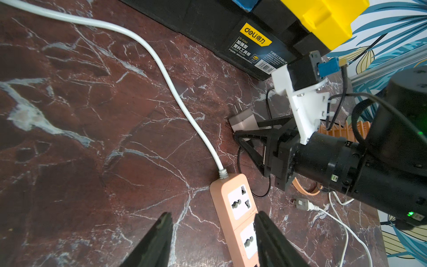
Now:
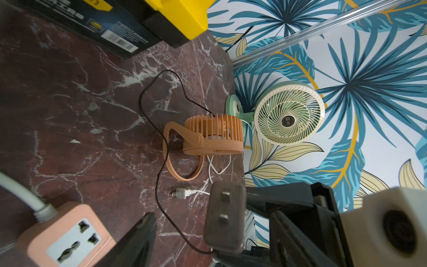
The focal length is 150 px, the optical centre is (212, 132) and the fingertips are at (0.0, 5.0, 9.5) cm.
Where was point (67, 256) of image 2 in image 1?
[235, 206]
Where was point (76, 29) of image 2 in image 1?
[242, 64]
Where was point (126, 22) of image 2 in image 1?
[276, 50]
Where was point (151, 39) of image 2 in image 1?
[290, 60]
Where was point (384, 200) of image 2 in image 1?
out of view
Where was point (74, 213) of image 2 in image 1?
[238, 178]
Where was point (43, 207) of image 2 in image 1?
[223, 169]
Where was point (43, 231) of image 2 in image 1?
[227, 182]
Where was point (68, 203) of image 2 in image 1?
[231, 173]
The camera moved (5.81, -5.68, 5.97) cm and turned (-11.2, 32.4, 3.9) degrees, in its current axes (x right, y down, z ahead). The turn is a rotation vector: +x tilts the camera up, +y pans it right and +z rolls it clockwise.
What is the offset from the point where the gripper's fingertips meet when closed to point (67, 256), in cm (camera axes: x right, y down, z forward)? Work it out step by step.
Same point in image 1: (235, 206)
Lens distortion: small
Corrected for the turn = (235, 206) rotated by (11.2, -32.4, -3.9) degrees = (152, 177)
Parallax in x = 152 - 67 = 85 px
Pixels from centre = 152 - 212 = -60 px
Depth = (focal length * move right - pixels from centre * move ahead) / parallax = (150 * 5.81 - (-60) * 5.97) / 85 = (871.5 - (-358.2)) / 85 = 1229.7 / 85 = 14.5 cm
Right of the camera ≈ -14.1 cm
Down from the camera ≈ 11.2 cm
From the fingertips = (right, down, depth) - fingertips = (-14.1, 11.2, 14.5) - (0.0, 5.0, 9.5) = (-14.1, 6.2, 5.0) cm
Between the fingers? no
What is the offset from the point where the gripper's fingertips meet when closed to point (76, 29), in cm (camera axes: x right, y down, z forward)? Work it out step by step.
Same point in image 1: (242, 64)
Lens distortion: small
Corrected for the turn = (242, 64) rotated by (11.2, -32.4, -3.9) degrees = (145, 19)
Parallax in x = 145 - 76 = 69 px
Pixels from centre = 145 - 212 = -67 px
Depth = (focal length * move right - pixels from centre * move ahead) / parallax = (150 * 5.81 - (-67) * 5.97) / 69 = (871.5 - (-399.99)) / 69 = 1271.49 / 69 = 18.4 cm
Right of the camera ≈ -16.8 cm
Down from the camera ≈ -11.9 cm
From the fingertips = (right, down, depth) - fingertips = (-16.8, -11.9, 18.4) - (0.0, 5.0, 9.5) = (-16.8, -16.9, 8.9) cm
Between the fingers? no
